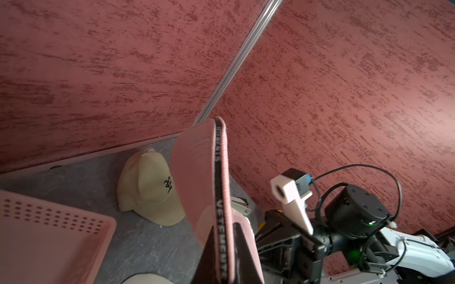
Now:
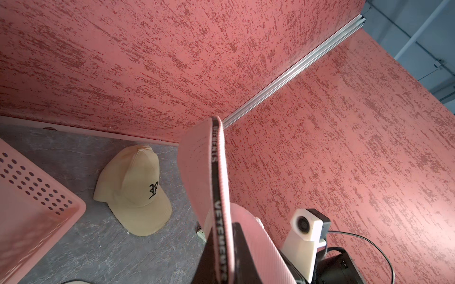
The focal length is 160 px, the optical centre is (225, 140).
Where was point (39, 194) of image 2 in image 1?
[73, 224]
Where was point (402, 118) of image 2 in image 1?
[393, 24]
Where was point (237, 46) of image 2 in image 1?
[196, 13]
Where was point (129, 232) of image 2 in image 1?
[162, 225]
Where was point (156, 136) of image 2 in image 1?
[153, 134]
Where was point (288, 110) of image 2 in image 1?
[273, 60]
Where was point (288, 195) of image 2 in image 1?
[293, 144]
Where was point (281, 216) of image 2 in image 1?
[292, 164]
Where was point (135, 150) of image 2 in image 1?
[138, 157]
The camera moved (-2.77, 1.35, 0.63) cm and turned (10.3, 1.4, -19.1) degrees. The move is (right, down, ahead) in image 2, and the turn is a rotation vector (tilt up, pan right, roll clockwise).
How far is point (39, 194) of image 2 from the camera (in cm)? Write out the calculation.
Same point in image 1: (73, 224)
Lens distortion: small, but non-square pixels can throw off triangulation
Depth: about 29.7 cm
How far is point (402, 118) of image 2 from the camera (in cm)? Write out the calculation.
Same point in image 1: (393, 24)
Lens distortion: small, but non-square pixels can throw off triangulation
Depth: about 58.5 cm
